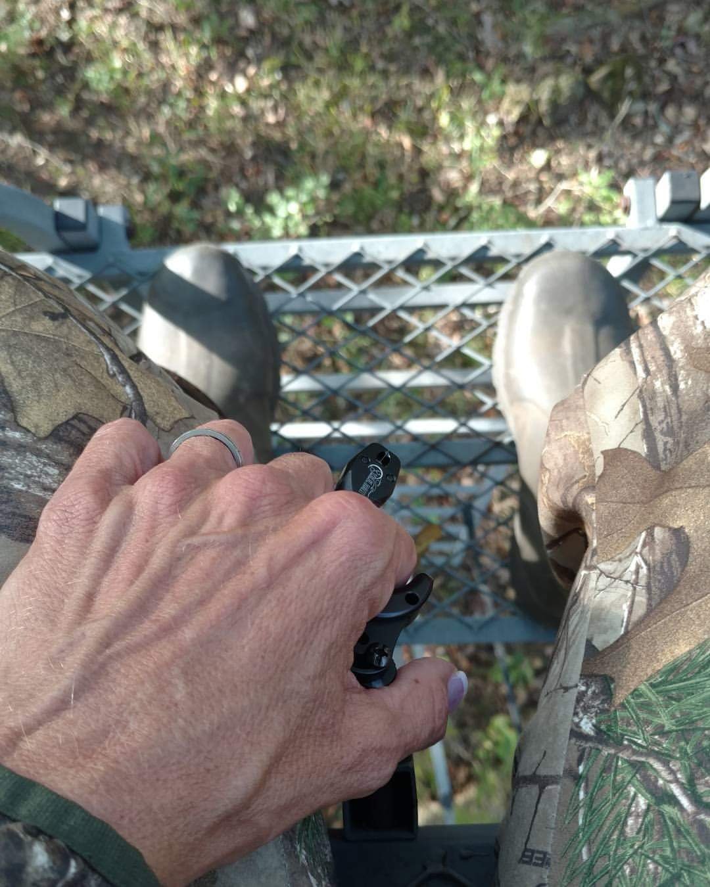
the leather boot seen at (543, 377) end-to-end length	0.280 m
